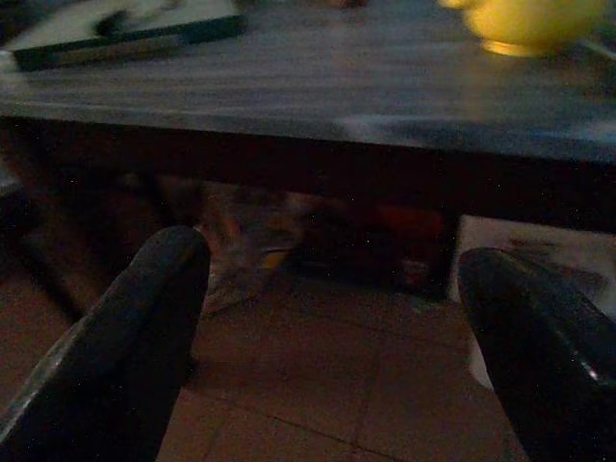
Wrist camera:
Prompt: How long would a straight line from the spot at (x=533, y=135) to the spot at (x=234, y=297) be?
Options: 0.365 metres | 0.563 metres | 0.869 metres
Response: 0.869 metres

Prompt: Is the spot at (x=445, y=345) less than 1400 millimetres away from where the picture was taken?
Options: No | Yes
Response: Yes

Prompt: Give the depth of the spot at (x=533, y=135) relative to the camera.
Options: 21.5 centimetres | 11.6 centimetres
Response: 21.5 centimetres

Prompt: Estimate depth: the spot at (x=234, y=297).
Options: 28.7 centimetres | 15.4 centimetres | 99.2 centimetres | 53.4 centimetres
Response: 99.2 centimetres

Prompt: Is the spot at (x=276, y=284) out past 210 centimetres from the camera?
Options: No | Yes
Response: No

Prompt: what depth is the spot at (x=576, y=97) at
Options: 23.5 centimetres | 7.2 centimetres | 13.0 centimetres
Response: 23.5 centimetres

